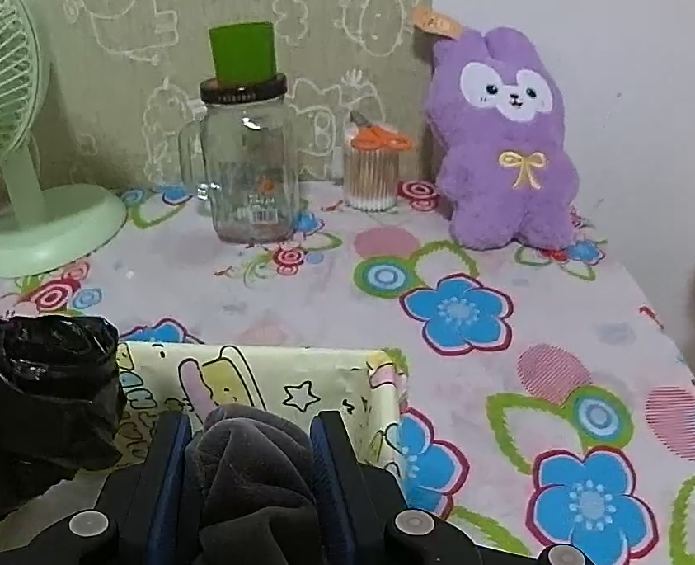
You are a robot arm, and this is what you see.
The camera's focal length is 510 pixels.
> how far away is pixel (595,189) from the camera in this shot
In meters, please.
~0.575 m.
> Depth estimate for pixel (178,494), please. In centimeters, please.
~8.8 cm.
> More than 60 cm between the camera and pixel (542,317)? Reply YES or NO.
NO.
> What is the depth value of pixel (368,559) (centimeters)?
~6.9 cm.
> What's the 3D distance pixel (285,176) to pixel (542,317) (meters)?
~0.236 m.
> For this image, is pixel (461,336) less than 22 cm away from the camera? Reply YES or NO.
NO.
